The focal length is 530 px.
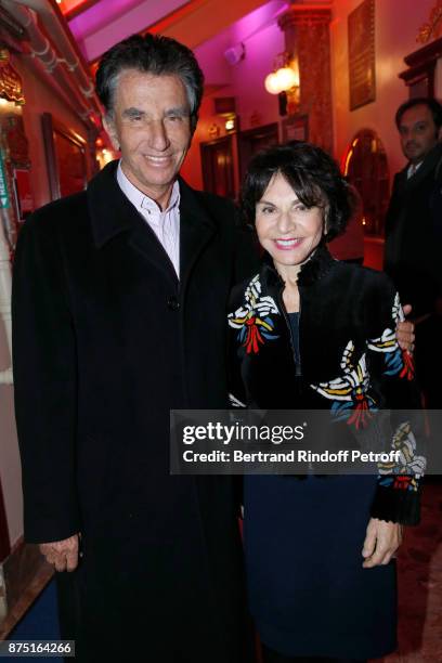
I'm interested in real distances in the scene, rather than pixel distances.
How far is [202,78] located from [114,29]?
4.45 metres

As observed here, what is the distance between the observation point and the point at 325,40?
288 inches

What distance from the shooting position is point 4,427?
251cm

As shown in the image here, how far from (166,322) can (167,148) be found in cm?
46

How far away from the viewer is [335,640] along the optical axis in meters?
1.39

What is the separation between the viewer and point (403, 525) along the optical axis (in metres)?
1.36

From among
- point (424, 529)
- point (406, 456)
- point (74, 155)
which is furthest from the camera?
point (74, 155)

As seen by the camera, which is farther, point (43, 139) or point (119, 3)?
point (119, 3)

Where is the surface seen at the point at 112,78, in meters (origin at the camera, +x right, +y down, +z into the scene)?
(-0.29, -0.67, 1.38)

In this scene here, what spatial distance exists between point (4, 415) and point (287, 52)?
7.20 metres

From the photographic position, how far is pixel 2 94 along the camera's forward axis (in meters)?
2.53

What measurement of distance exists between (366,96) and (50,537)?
6021mm

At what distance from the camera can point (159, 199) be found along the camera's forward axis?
4.89 feet

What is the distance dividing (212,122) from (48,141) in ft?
26.5

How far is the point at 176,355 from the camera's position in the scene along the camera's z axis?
1.42m

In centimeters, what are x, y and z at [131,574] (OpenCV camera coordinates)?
(-25, 69, 149)

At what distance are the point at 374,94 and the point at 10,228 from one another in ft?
15.2

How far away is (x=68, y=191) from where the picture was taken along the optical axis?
4.25m

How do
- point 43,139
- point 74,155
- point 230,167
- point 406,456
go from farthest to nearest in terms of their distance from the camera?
point 230,167, point 74,155, point 43,139, point 406,456

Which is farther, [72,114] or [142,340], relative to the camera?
[72,114]

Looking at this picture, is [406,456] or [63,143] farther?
[63,143]

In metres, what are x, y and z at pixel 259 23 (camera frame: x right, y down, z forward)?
(0.66, -5.25, 8.97)

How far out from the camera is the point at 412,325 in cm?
141
